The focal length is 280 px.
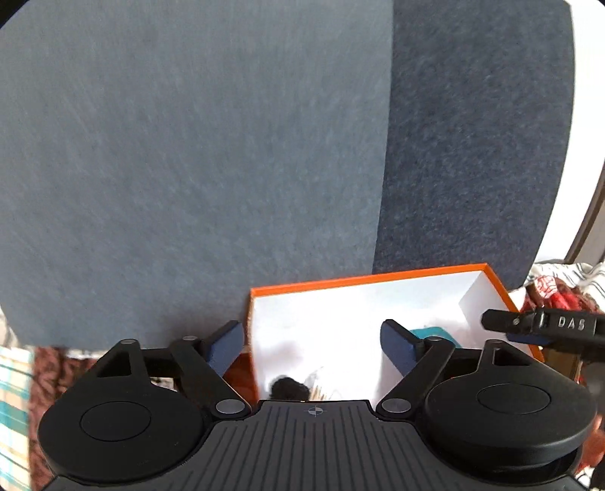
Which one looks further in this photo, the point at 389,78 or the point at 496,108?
the point at 496,108

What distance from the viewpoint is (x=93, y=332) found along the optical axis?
29.4cm

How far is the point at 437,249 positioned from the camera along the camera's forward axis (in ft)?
1.19

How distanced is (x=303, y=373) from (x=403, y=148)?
283 mm

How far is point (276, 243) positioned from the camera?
0.979 ft

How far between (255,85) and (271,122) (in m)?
0.04

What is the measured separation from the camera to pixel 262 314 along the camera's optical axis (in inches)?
12.29

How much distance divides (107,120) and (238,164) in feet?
0.47

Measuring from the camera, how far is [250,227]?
0.28 metres

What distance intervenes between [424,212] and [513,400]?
0.31m

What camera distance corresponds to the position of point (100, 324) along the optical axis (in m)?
0.29

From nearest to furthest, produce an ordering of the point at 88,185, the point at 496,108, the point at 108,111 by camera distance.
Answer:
the point at 108,111 → the point at 88,185 → the point at 496,108

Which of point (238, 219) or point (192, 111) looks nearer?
point (192, 111)

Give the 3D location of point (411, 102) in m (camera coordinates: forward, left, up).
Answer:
(0.256, -0.104, 0.164)

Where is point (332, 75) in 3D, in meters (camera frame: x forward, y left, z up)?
(0.225, -0.018, 0.169)

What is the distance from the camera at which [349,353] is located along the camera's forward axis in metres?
0.34

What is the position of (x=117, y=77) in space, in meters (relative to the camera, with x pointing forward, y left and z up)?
(0.175, 0.183, 0.168)

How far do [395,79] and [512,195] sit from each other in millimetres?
253

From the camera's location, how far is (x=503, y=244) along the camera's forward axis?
389 mm

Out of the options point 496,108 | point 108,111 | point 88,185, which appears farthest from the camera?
point 496,108

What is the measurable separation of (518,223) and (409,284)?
9.28 inches

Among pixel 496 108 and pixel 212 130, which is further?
pixel 496 108

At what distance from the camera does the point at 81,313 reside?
0.909 feet
